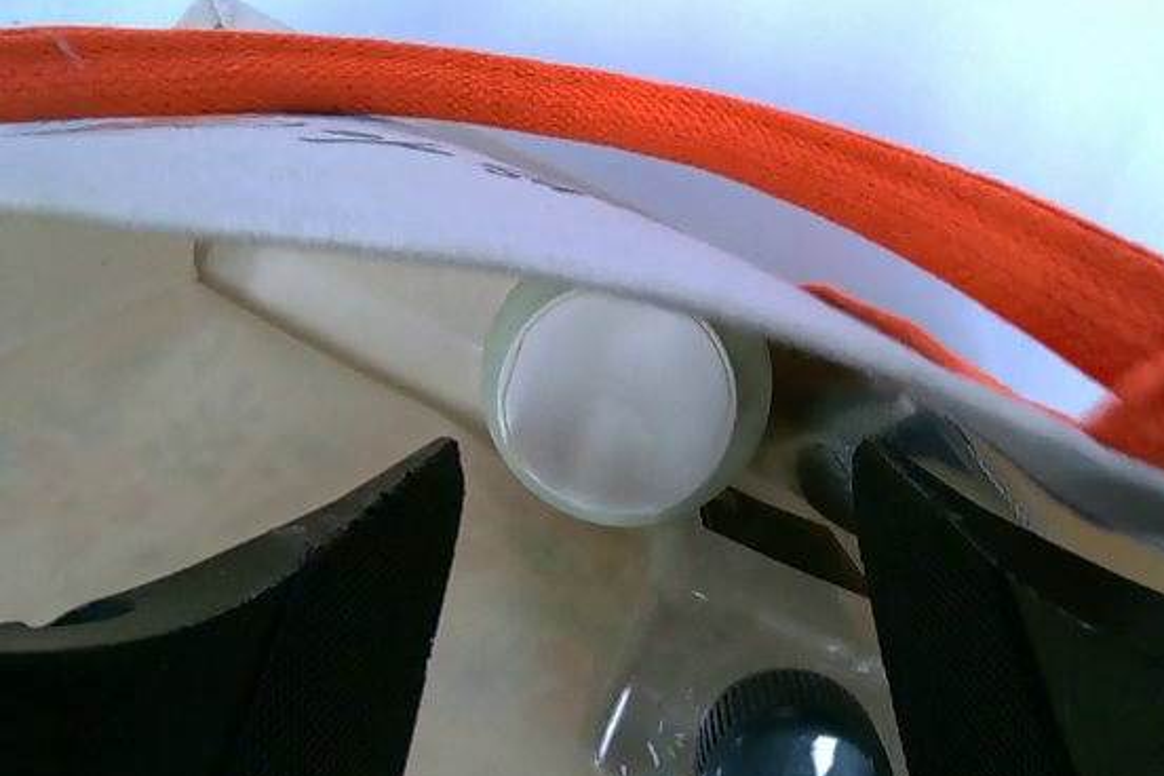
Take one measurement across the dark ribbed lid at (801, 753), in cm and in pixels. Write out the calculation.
Actual size ≈ 3.3 cm
Edges: (696, 753), (886, 753)
Size in the image = 886 - 696 = 190 px
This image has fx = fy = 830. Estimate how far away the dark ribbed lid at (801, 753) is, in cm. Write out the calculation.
Depth = focal length * actual size / size in the image = 830 * 3.3 / 190 = 14.4 cm
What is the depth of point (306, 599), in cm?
8.6
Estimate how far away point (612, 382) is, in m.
0.159
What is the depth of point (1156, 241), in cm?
31.7
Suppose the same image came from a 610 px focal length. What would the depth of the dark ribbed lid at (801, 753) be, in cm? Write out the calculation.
Depth = focal length * actual size / size in the image = 610 * 3.3 / 190 = 10.6 cm
